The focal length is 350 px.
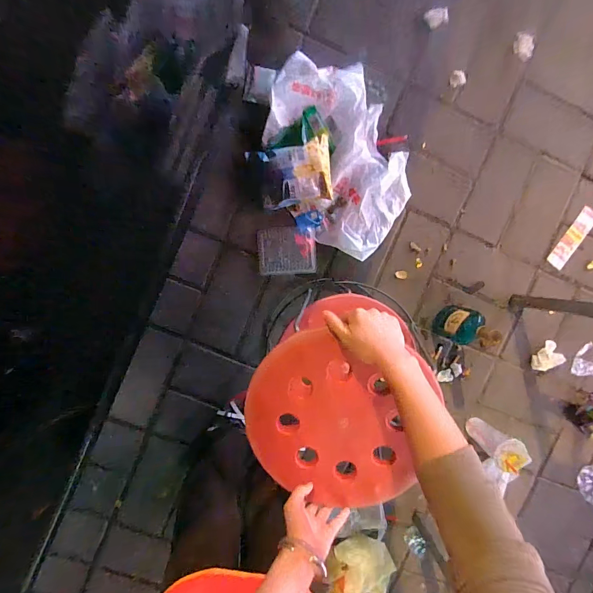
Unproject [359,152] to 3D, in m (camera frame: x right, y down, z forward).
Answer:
(0.138, -0.317, 0.773)

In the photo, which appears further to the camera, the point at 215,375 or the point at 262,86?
the point at 215,375

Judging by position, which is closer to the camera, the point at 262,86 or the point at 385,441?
the point at 385,441

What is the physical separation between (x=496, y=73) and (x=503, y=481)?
1.008 metres

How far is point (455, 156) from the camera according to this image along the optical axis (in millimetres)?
837

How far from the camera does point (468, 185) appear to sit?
84.6cm

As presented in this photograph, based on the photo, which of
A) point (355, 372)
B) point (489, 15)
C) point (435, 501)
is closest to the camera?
point (435, 501)

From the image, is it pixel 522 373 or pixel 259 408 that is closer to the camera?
pixel 259 408

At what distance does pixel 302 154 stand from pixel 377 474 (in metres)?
0.625

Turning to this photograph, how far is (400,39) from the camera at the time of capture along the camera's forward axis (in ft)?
2.582

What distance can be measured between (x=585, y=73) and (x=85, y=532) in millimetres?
1572

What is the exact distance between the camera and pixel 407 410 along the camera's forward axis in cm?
38.8

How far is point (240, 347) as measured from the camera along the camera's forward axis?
847 mm

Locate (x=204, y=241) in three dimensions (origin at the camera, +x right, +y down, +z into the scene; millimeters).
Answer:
(-215, -128, 824)

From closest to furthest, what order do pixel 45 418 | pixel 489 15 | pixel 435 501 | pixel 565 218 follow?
pixel 435 501, pixel 45 418, pixel 489 15, pixel 565 218

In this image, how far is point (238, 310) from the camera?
0.852 meters

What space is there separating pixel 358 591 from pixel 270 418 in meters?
0.633

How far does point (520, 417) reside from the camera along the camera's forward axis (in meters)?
0.909

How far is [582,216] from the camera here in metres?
0.857

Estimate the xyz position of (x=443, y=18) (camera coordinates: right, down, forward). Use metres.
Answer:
(0.319, -0.604, 0.766)

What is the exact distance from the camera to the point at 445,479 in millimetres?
342

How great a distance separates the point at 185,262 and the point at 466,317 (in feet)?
2.141

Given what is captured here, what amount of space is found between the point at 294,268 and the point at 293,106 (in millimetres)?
348
